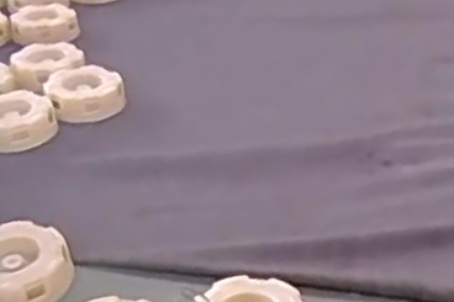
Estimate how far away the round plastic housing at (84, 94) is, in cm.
67.4
